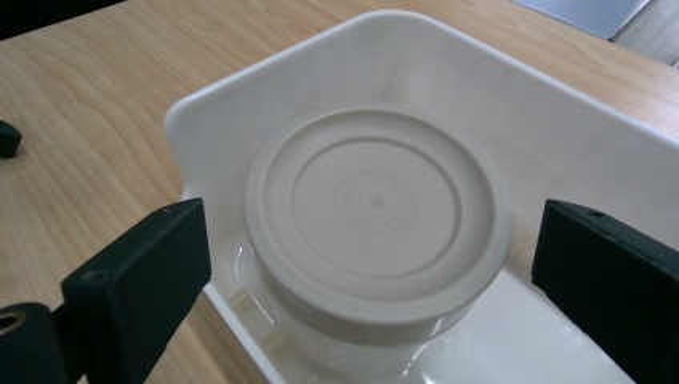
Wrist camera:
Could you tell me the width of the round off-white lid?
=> approx. 74 mm
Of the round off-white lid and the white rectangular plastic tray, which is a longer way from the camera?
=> the white rectangular plastic tray
